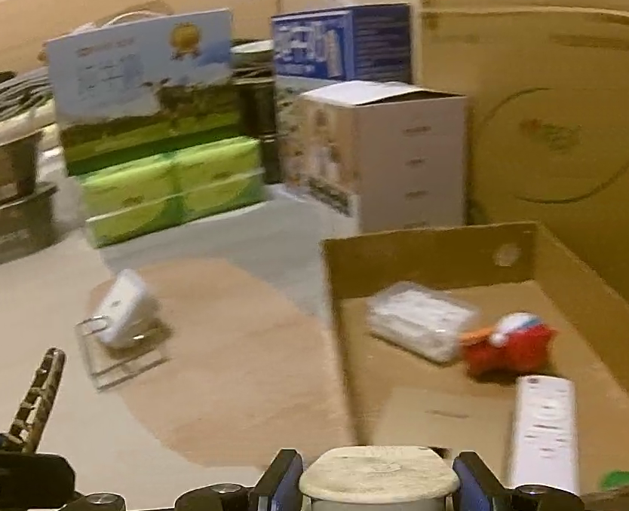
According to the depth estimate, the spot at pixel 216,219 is 78 cm from the camera.
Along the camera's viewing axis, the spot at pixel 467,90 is 55 cm out.
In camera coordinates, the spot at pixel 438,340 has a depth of 42 cm.
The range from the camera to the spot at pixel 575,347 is 42 cm.
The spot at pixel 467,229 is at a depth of 51 cm.
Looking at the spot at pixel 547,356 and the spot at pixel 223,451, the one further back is the spot at pixel 547,356.
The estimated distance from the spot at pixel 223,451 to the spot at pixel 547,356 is 26 cm.
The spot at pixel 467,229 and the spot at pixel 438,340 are 13 cm apart.
